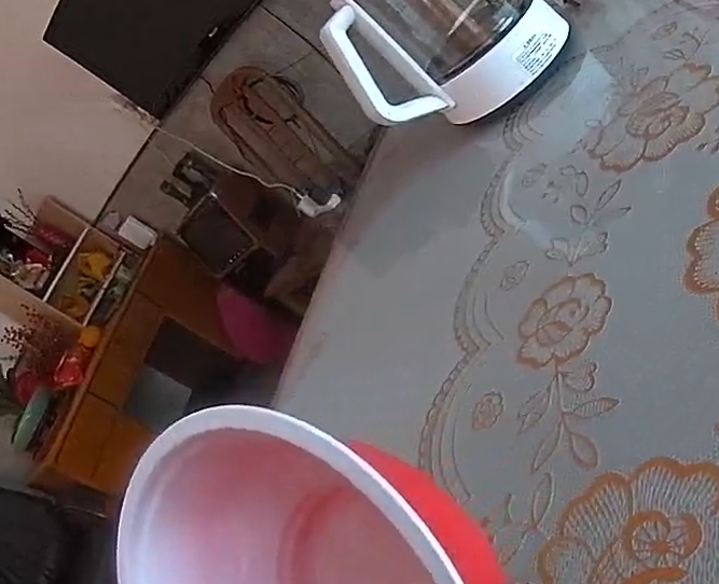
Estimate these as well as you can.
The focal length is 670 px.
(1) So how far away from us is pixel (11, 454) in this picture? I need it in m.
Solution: 2.608 m.
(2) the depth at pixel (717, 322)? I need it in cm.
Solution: 23.2 cm.
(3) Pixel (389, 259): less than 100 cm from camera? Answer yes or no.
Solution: Yes.
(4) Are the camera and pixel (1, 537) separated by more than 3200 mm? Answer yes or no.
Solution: No.
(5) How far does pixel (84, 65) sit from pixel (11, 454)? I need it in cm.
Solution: 164.0 cm.
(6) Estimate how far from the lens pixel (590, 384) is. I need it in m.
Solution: 0.270 m.
